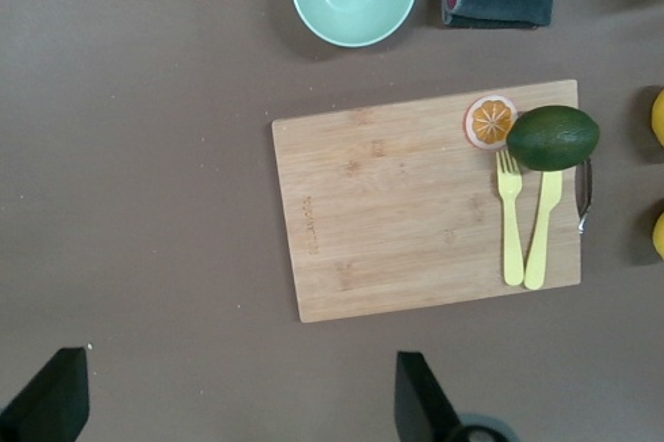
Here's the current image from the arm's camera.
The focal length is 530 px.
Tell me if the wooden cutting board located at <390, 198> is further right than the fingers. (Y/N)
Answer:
Y.
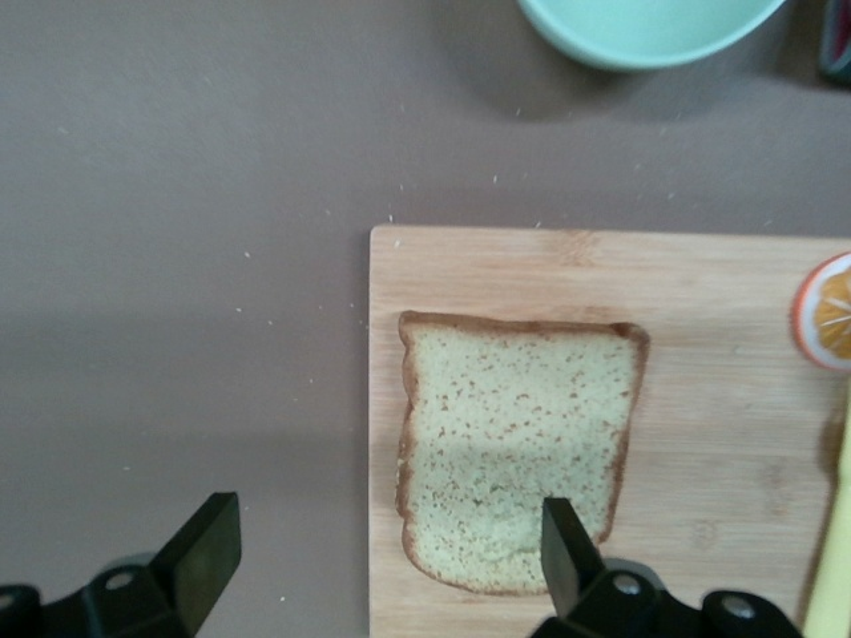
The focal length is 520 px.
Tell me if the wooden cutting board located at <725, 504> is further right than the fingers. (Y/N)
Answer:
Y.
